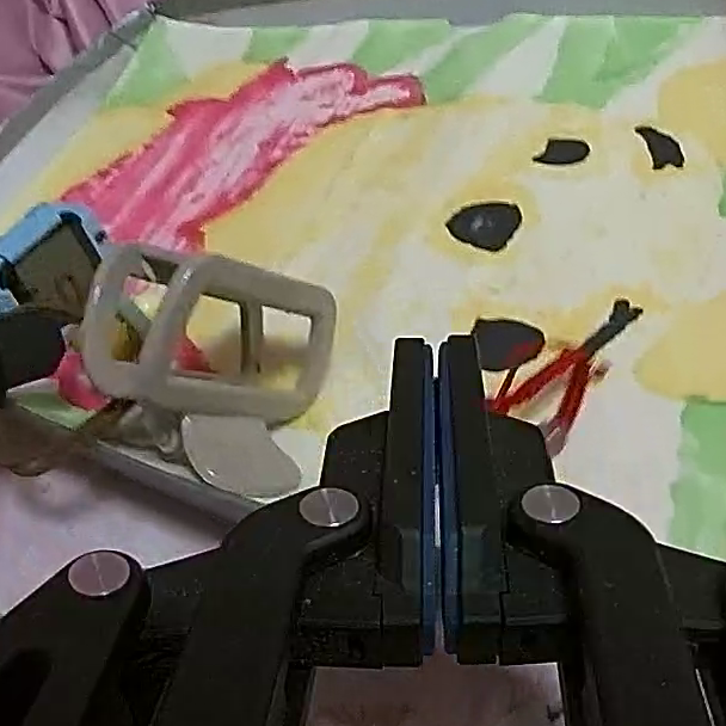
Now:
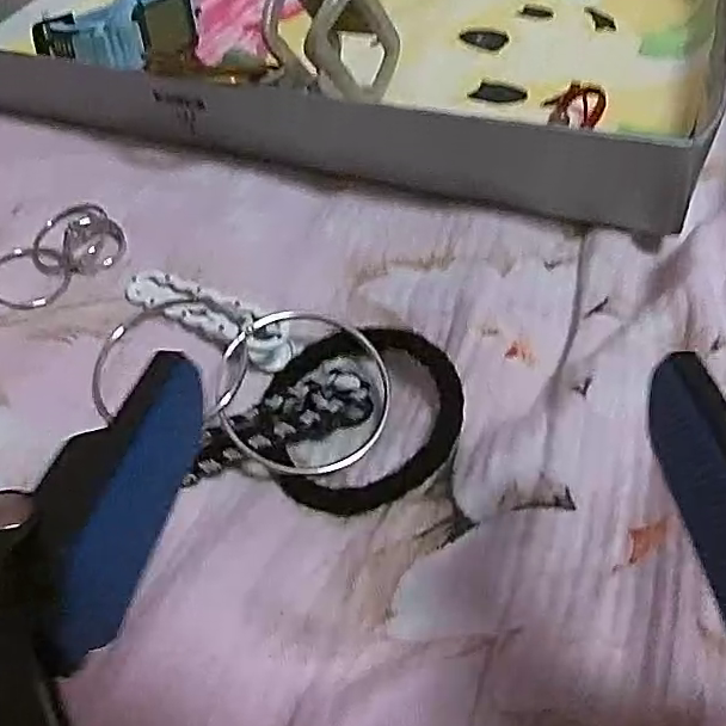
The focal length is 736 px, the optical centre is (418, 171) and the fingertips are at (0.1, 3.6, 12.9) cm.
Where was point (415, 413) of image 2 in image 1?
out of view
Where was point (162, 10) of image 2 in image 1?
[47, 253]
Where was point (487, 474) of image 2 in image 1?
out of view
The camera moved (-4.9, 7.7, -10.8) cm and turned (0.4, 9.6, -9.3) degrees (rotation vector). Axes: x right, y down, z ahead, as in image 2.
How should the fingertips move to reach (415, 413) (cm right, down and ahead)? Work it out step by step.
In image 1: out of view, so can't triangulate
Estimated depth ~ 17.5 cm
Right of the camera ~ -0.1 cm
Down from the camera ~ 6.0 cm
From the fingertips = (right, down, depth) - fingertips = (-0.1, 6.0, 17.5) - (0.1, 3.6, 12.9) = (-0.2, 2.4, 4.6) cm
Between the fingers? no
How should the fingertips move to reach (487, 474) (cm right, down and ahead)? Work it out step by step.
In image 1: out of view, so can't triangulate
Estimated depth ~ 15.0 cm
Right of the camera ~ 1.5 cm
Down from the camera ~ 6.6 cm
From the fingertips = (right, down, depth) - fingertips = (1.5, 6.6, 15.0) - (0.1, 3.6, 12.9) = (1.4, 3.0, 2.1) cm
Between the fingers? no
